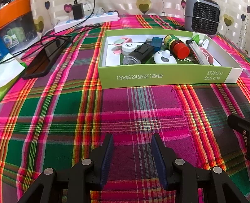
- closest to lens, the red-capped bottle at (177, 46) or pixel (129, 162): Pixel (129, 162).
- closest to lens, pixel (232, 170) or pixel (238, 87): Pixel (232, 170).
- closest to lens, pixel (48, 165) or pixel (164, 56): Pixel (48, 165).
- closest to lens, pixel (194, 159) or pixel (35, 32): Pixel (194, 159).
